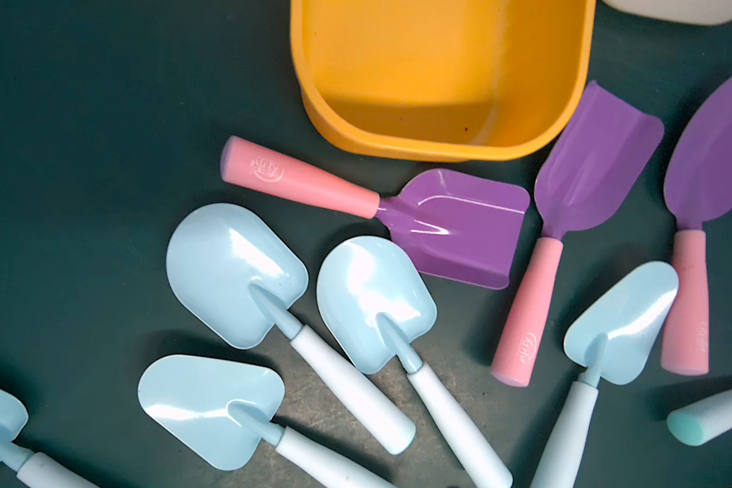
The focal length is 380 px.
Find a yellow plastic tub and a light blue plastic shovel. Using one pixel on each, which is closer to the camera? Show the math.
Yellow plastic tub: pixel (441, 12), depth ≈ 25.5 cm
Light blue plastic shovel: pixel (613, 333), depth ≈ 29.3 cm
Depths: 25.5 < 29.3
Closer to the camera: yellow plastic tub
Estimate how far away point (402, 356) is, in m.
0.269
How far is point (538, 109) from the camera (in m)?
0.227
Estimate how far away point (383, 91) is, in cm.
25.5
